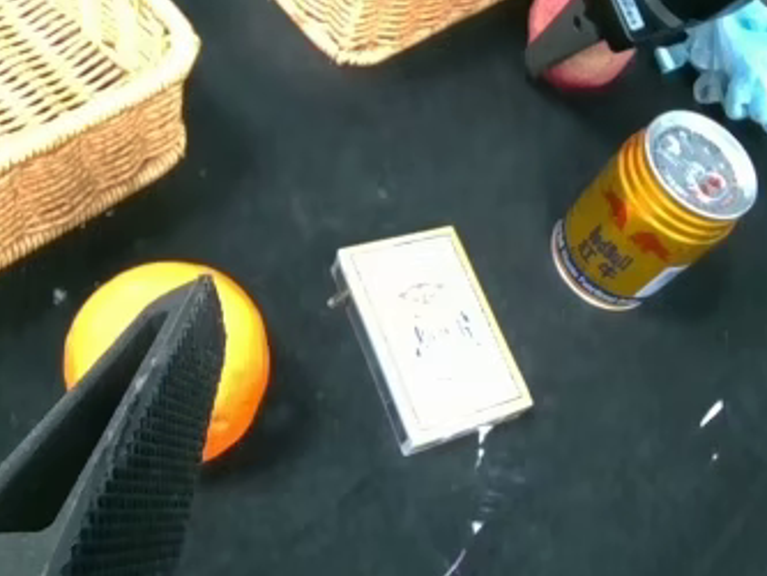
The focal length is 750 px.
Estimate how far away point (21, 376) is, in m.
0.291
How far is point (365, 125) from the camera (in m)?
0.398
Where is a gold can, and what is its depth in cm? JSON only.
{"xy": [659, 210], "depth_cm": 33.7}
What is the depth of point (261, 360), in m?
0.270
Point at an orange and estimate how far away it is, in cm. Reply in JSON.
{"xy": [120, 298], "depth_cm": 25.0}
